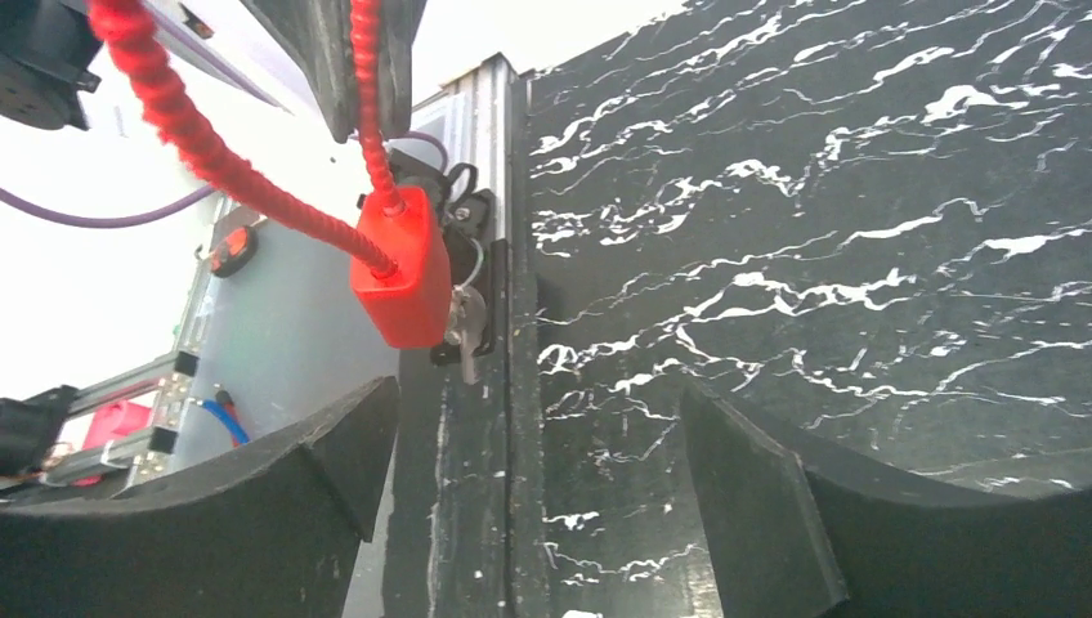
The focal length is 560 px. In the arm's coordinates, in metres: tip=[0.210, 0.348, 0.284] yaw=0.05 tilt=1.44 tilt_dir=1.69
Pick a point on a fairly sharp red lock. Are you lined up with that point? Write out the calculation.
Fairly sharp red lock: pixel (406, 277)
Where the gripper would land if lowered vertically: (735, 537)
Gap right in the image ≈ -0.015 m
Gap up in the image ≈ 0.015 m
Image right, in the arm's axes = (cos(yaw), sin(yaw)) = (cos(0.05), sin(0.05)) = (0.999, 0.050)
Image up, in the arm's axes = (-sin(yaw), cos(yaw)) = (-0.050, 0.999)
Move = gap right × image right + gap up × image up = -0.015 × (0.999, 0.050) + 0.015 × (-0.050, 0.999) = (-0.016, 0.014) m
Goal = tip + move = (0.210, 0.348) + (-0.016, 0.014) = (0.194, 0.362) m
Distance to move = √((-0.016)² + 0.014²) = 0.021 m
Lined up (within 0.02 m)? 0.021 ≥ 0.02, so no
